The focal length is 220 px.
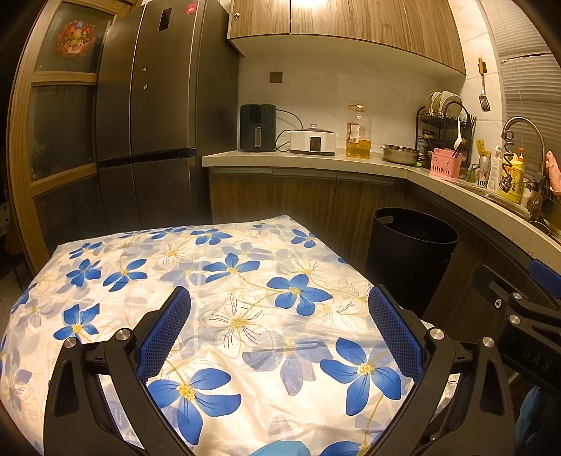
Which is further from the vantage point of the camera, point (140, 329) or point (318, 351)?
point (318, 351)

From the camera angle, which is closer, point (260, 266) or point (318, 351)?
point (318, 351)

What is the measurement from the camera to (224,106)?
3.720 ft

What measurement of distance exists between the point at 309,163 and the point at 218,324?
32.17 inches

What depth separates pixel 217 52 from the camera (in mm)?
851

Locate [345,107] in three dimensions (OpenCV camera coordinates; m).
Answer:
(0.456, -0.842, 1.281)

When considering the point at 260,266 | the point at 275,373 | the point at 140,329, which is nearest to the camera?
the point at 140,329

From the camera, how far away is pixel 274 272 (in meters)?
0.38

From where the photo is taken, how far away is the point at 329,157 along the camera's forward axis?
0.98 m

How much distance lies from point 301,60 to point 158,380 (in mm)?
1715

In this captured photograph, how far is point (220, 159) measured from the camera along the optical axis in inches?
37.90

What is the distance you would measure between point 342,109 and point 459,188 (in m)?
1.06

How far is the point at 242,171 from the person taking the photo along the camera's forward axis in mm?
992

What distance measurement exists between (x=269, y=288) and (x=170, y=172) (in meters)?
0.81

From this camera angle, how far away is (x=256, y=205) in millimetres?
1051

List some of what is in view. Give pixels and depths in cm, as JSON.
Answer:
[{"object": "oil bottle", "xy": [358, 133], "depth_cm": 114.0}, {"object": "air fryer", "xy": [257, 128], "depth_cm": 115.2}, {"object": "dark fridge", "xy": [147, 105], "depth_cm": 76.3}, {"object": "blue-flowered cloth", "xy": [224, 295], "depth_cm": 31.6}]

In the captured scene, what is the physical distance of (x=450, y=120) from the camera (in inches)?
34.21

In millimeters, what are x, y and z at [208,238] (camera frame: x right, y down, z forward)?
(-165, 21, 492)
